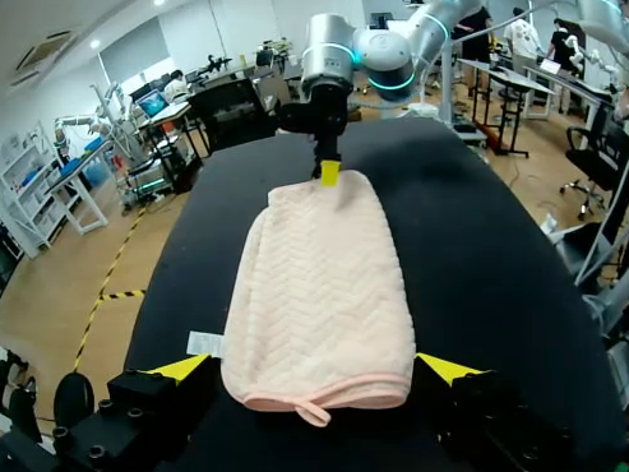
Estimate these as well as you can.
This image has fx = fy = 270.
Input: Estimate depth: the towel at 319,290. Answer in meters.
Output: About 0.299 meters.
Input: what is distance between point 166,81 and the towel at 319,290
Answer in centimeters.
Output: About 478.7 centimeters.
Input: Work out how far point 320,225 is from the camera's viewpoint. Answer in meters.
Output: About 0.376 meters.
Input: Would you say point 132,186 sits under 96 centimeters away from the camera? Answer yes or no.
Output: No.
